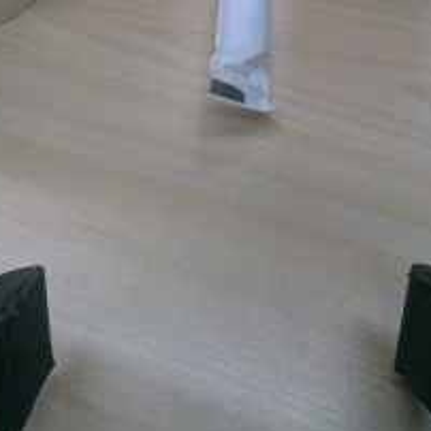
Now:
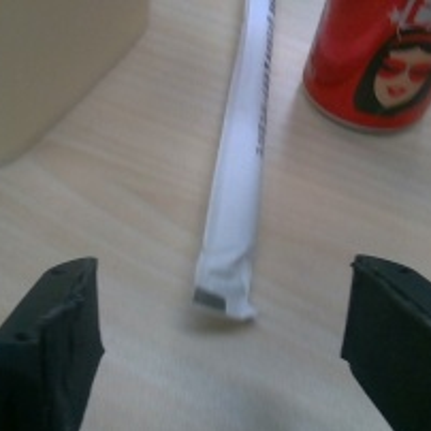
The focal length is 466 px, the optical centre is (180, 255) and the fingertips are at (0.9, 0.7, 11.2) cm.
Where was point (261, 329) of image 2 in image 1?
[284, 127]
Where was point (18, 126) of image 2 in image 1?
out of view
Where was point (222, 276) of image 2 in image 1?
[239, 72]
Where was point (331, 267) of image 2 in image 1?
[352, 72]
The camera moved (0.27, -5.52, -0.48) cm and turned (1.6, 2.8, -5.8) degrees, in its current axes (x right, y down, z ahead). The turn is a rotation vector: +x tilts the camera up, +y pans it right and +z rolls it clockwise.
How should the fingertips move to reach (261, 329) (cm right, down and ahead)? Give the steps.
Same point in image 1: (284, 127)
Lens distortion: small
With the camera's turn undone = (284, 127) rotated by (-1.6, -2.8, 5.8) degrees = (271, 152)
Shift in y = 152 − 329 = -177 px
Pixels from centre = 152 − 255 = -103 px
Depth = (focal length × move down − pixels from centre × move ahead) ÷ shift = (466 × (-5.52) − (-103) × (-0.48)) ÷ (-177) = (-2572.32 − 49.44) ÷ (-177) = -2621.76 ÷ (-177) = 14.8 cm
Right of the camera = (x − centre x) × depth ÷ focal length = (261 − 180) × 14.8 ÷ 466 = 2.6 cm
Down from the camera = (y − centre y) × depth ÷ focal length = (329 − 255) × 14.8 ÷ 466 = 2.4 cm
From the fingertips = (right, down, depth) − fingertips = (2.6, 2.4, 14.8) − (0.9, 0.7, 11.2) = (1.7, 1.7, 3.6) cm
Would the fingertips close on that exact spot? no
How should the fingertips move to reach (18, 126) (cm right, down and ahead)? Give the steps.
Same point in image 1: out of view, so can't triangulate
Depth ≈ 16.9 cm
Right of the camera = (x − centre x) × depth ÷ focal length = (18 − 180) × 16.9 ÷ 466 = -5.9 cm
Down from the camera = (y − centre y) × depth ÷ focal length = (126 − 255) × 16.9 ÷ 466 = -4.7 cm
From the fingertips = (right, down, depth) − fingertips = (-5.9, -4.7, 16.9) − (0.9, 0.7, 11.2) = (-6.8, -5.4, 5.7) cm
Would the fingertips close on that exact spot? no
